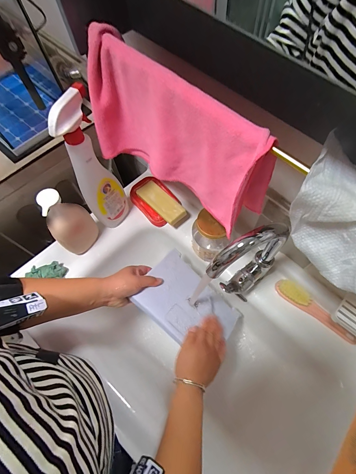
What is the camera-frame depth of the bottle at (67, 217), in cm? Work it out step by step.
Edges: (38, 193), (92, 246)
True size parallel to the image plane ≈ 15.6 cm
Apparent size = sqrt((92 - 38)^2 + (246 - 193)^2) = 76 px
Focal length ≈ 250 px
Depth = focal length * true size / apparent size = 250 * 15.6 / 76 = 51.3 cm
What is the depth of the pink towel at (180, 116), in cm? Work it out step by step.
Edges: (87, 78), (265, 195)
True size parallel to the image plane ≈ 31.8 cm
Apparent size = sqrt((265 - 87)^2 + (195 - 78)^2) = 213 px
Depth = focal length * true size / apparent size = 250 * 31.8 / 213 = 37.3 cm
